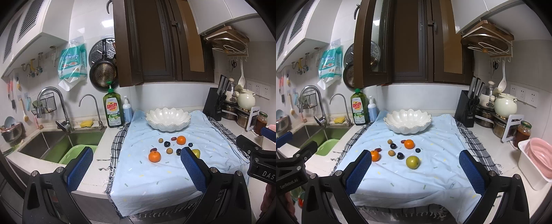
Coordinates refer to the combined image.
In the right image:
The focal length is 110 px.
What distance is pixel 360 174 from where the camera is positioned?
78 millimetres

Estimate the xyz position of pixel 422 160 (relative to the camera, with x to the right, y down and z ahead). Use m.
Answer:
(0.027, 0.161, 0.384)

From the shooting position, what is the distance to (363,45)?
1.155ft

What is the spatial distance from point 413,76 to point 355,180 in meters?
0.855

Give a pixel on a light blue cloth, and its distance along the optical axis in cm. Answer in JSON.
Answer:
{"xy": [414, 177], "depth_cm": 30.6}

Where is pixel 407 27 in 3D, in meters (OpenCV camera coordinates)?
(-0.068, -0.768, 0.647)

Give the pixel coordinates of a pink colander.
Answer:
[541, 155]

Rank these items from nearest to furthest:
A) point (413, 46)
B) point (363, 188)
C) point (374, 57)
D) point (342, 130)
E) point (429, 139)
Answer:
point (363, 188)
point (429, 139)
point (374, 57)
point (342, 130)
point (413, 46)

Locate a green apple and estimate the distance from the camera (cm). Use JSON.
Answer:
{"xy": [412, 162], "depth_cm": 33.5}

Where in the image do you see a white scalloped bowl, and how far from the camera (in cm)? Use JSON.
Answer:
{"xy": [408, 121], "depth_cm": 71.4}

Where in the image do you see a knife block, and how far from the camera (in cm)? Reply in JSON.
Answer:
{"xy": [467, 110], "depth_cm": 60.4}

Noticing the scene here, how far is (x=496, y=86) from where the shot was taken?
0.573m

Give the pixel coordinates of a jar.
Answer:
[522, 132]

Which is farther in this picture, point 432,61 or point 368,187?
point 432,61

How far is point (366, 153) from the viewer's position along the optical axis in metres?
0.096

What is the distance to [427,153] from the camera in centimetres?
42.3

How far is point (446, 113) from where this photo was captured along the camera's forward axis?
30.86 inches

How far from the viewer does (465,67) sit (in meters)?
0.728

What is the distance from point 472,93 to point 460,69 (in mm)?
325

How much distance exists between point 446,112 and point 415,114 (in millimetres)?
246

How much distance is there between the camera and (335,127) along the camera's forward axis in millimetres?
668

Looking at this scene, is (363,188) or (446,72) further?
(446,72)

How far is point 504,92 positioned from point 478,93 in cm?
18.9
